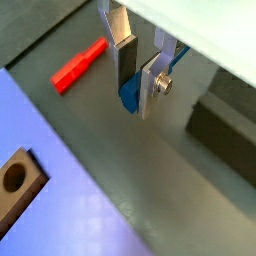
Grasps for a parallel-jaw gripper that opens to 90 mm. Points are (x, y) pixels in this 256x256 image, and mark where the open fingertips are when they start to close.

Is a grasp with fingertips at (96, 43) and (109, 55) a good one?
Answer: No

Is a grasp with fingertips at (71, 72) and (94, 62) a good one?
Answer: No

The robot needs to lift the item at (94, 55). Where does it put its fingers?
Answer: [[71, 56], [90, 85]]

